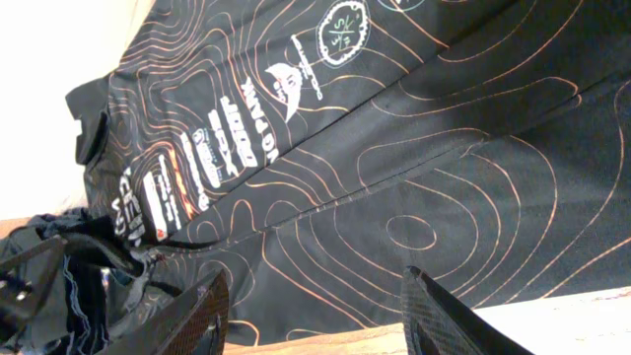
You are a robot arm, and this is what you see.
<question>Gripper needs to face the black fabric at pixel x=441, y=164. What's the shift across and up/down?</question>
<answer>I'd say 68 mm to the right and 6 mm up.</answer>
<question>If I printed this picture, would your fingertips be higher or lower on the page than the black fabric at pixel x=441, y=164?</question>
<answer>The fingertips are lower in the picture.</answer>
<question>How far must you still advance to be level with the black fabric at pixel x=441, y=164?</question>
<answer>86 mm.</answer>
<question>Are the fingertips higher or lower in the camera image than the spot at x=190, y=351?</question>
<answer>In the camera image, the fingertips appear higher than the spot at x=190, y=351.</answer>
